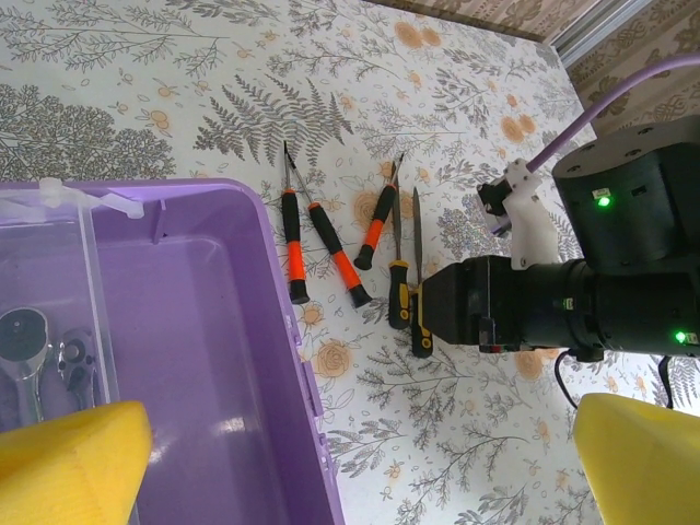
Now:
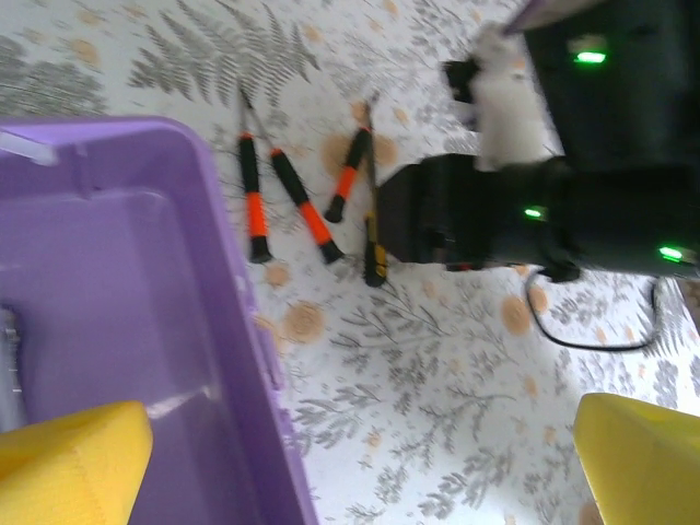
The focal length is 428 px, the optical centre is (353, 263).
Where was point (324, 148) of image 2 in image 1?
[355, 202]
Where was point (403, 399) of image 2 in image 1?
[422, 435]
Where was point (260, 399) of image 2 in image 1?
[301, 424]
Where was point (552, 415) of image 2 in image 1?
[565, 459]
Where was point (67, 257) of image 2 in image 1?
[137, 293]
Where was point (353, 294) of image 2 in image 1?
[379, 335]
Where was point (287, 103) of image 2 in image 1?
[324, 162]
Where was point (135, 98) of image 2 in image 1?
[197, 158]
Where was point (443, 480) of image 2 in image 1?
[460, 517]
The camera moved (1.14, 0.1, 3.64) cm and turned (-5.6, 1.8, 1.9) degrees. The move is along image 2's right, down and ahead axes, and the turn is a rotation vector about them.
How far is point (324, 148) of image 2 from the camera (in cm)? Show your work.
Same point in image 1: (355, 202)
Lens distortion: small
Without the rotation = (355, 202) rotated by (5.6, -1.8, -1.9) degrees = (339, 159)
Parallax in x = 339 - 324 = 15 px
Pixels from centre = 339 - 353 = -14 px
Depth = (focal length * move right - pixels from centre * move ahead) / parallax = (428 * 1.14 - (-14) * 3.64) / 15 = (487.92 - (-50.96)) / 15 = 538.88 / 15 = 35.9 cm
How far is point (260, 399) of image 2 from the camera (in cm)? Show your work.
Same point in image 1: (301, 424)
Lens distortion: small
Without the rotation = (301, 424) rotated by (5.6, -1.8, -1.9) degrees = (294, 380)
Parallax in x = 294 - 260 = 34 px
Pixels from centre = 294 - 353 = -59 px
Depth = (focal length * move right - pixels from centre * move ahead) / parallax = (428 * 1.14 - (-59) * 3.64) / 34 = (487.92 - (-214.76)) / 34 = 702.68 / 34 = 20.7 cm
